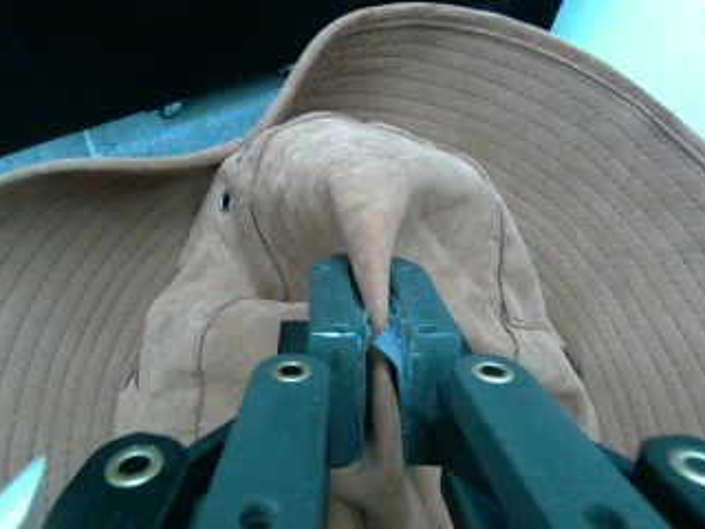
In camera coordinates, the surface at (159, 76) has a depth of 1187 millimeters.
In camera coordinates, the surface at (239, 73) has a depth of 1304 millimeters.
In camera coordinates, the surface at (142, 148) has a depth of 1379 millimeters.
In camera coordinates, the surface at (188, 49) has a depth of 1163 millimeters.
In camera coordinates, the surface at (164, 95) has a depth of 1245 millimeters.
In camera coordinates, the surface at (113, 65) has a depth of 1099 millimeters.
